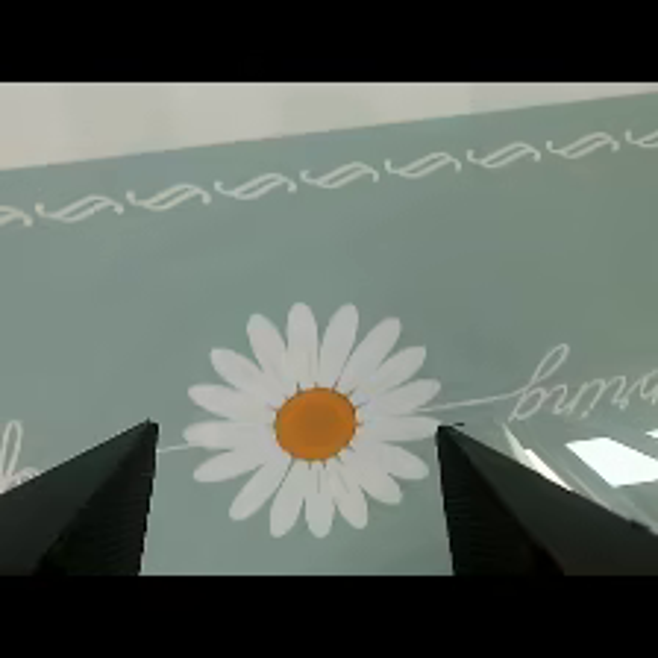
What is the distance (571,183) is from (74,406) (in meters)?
0.235

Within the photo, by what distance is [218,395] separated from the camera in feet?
1.024

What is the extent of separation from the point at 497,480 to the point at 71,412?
0.243 meters

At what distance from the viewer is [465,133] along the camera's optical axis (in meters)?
0.290

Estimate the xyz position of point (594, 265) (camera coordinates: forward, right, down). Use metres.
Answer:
(0.320, 0.131, -0.034)

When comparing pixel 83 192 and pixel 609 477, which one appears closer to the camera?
pixel 83 192

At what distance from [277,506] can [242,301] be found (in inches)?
4.05

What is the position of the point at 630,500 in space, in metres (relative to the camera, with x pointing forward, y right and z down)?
(0.368, 0.169, 0.084)

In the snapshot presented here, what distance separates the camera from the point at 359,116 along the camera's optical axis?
0.280 metres

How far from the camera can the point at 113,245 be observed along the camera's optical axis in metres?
0.283

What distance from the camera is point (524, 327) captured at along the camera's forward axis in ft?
1.067

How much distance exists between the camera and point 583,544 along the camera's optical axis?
79 millimetres

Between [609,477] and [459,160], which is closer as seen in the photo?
[459,160]

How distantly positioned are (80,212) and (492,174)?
169mm

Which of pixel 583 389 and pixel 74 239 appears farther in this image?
pixel 583 389

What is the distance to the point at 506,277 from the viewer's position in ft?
1.035

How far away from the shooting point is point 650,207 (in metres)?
0.315

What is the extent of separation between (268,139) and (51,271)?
10.2 centimetres

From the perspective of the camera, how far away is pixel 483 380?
331mm

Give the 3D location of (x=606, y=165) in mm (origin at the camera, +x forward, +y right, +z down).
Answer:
(305, 130, -75)

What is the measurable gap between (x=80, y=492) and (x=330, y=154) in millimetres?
219
